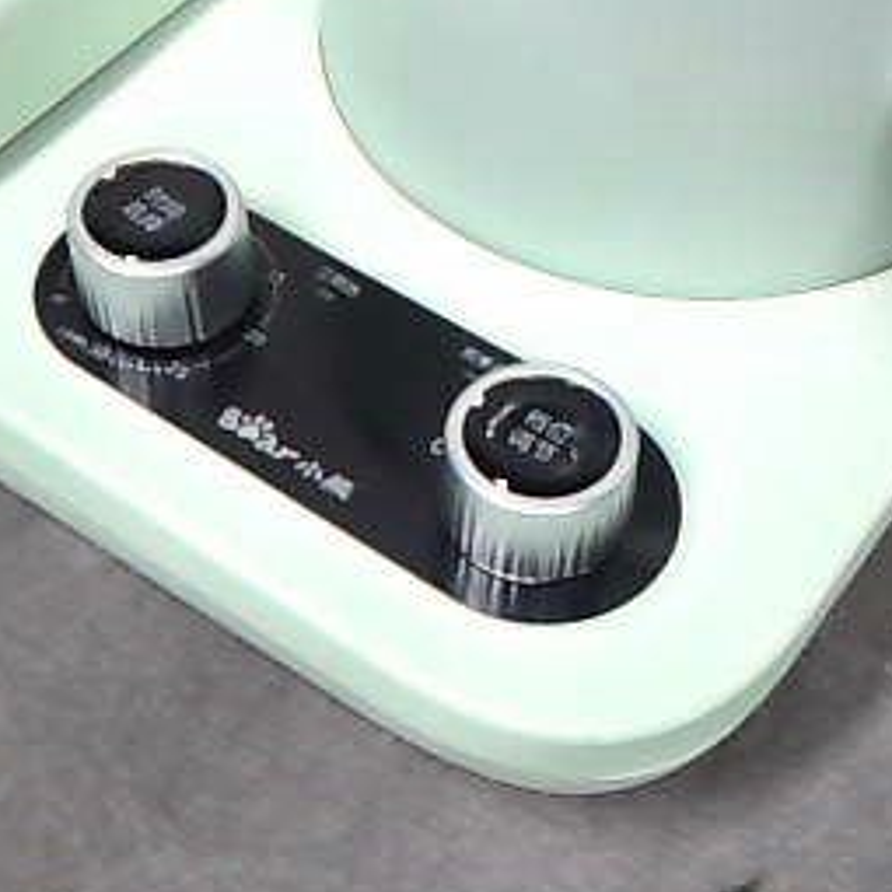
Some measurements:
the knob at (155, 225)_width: 1.3 inches.
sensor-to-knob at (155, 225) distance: 11.3 inches.
